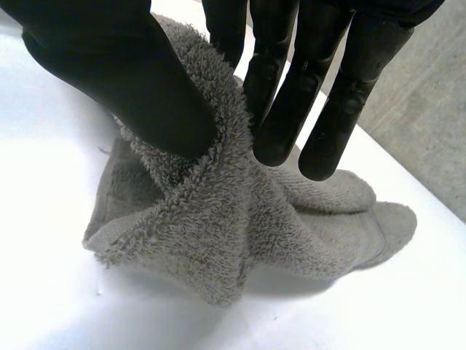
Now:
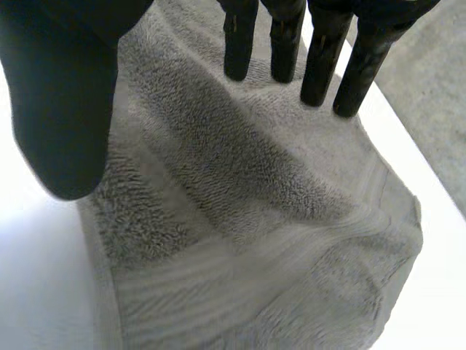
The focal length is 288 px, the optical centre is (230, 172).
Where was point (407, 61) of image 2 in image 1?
[404, 123]
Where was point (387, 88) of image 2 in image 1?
[392, 148]
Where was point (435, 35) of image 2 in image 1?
[422, 100]
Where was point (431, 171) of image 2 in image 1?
[457, 219]
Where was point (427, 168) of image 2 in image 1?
[453, 217]
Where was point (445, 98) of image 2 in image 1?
[449, 151]
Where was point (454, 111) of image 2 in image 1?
[461, 161]
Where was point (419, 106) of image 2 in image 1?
[426, 160]
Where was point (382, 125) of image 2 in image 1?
[400, 185]
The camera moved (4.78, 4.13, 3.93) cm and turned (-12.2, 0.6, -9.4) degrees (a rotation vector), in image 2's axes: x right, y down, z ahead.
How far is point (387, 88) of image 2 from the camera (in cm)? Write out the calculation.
Match in image 1: (392, 148)
Lens distortion: small
Corrected for the turn = (392, 148) rotated by (12.2, -0.6, 9.4) degrees = (400, 113)
Shift in y = 113 - 88 = 25 px
Pixels from centre = 113 - 172 = -59 px
Depth = (focal length * move down - pixels from centre * move ahead) / shift = (288 * 4.13 - (-59) * 3.93) / 25 = (1189.44 - (-231.87)) / 25 = 1421.31 / 25 = 56.9 cm
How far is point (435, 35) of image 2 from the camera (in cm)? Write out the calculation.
Match in image 1: (422, 100)
Lens distortion: small
Corrected for the turn = (422, 100) rotated by (12.2, -0.6, 9.4) degrees = (445, 67)
Shift in y = 67 - 35 = 32 px
Pixels from centre = 67 - 172 = -105 px
Depth = (focal length * move down - pixels from centre * move ahead) / shift = (288 * 4.13 - (-105) * 3.93) / 32 = (1189.44 - (-412.65)) / 32 = 1602.09 / 32 = 50.1 cm
